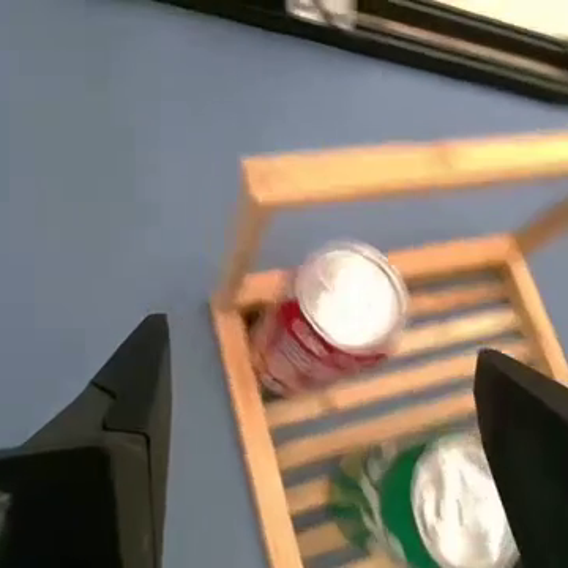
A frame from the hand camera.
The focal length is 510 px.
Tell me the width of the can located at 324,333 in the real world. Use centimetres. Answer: A gripper closing on the can located at 324,333 needs an opening of about 6 centimetres.
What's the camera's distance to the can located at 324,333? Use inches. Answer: From where the picture was taken, the can located at 324,333 is about 9 inches away.
